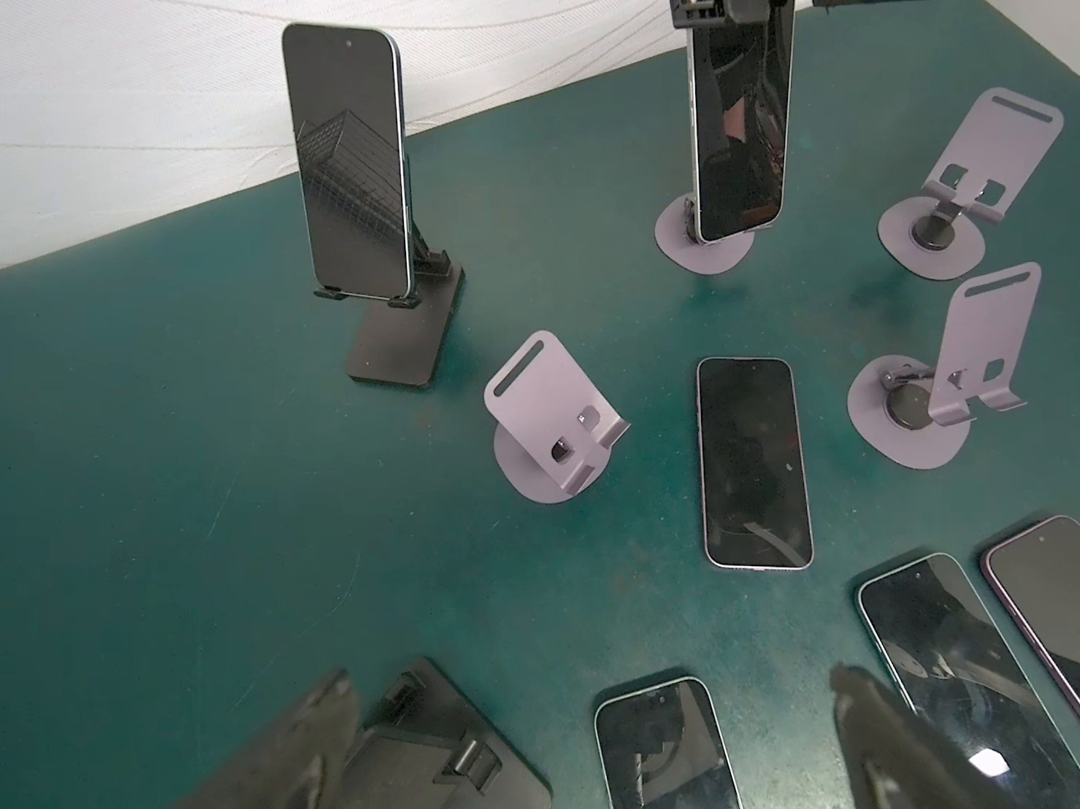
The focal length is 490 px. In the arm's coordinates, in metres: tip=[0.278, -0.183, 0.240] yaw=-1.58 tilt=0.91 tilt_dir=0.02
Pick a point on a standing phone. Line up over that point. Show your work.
Standing phone: pixel (739, 130)
Where the gripper would land: (601, 679)
Gap right in the picture ≈ 0.102 m
Gap up in the picture ≈ 0.319 m
Picture right, in the arm's axes = (cos(yaw), sin(yaw)) = (cos(-1.58), sin(-1.58)) = (-0.009, -1.000)
Picture up, in the arm's axes = (-sin(yaw), cos(yaw)) = (1.000, -0.009)
Move = gap right · picture right + gap up · picture up = 0.102 · (-0.009, -1.000) + 0.319 · (1.000, -0.009) = (0.318, -0.105) m
Target = tip + move = (0.278, -0.183) + (0.318, -0.105) = (0.596, -0.288) m
Length of the move = √(0.318² + (-0.105)²) = 0.335 m
Lined up before the move (within 0.02 m)? 0.335 ≥ 0.02, so no
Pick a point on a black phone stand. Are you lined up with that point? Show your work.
Black phone stand: pixel (401, 340)
Where the gripper would land: (601, 679)
Gap right in the picture ≈ -0.158 m
Gap up in the picture ≈ 0.233 m
Picture right, in the arm's axes = (cos(yaw), sin(yaw)) = (cos(-1.58), sin(-1.58)) = (-0.009, -1.000)
Picture up, in the arm's axes = (-sin(yaw), cos(yaw)) = (1.000, -0.009)
Move = gap right · picture right + gap up · picture up = -0.158 · (-0.009, -1.000) + 0.233 · (1.000, -0.009) = (0.234, 0.156) m
Target = tip + move = (0.278, -0.183) + (0.234, 0.156) = (0.512, -0.027) m
Length of the move = √(0.234² + 0.156²) = 0.281 m
Lined up (within 0.02 m)? 0.281 ≥ 0.02, so no
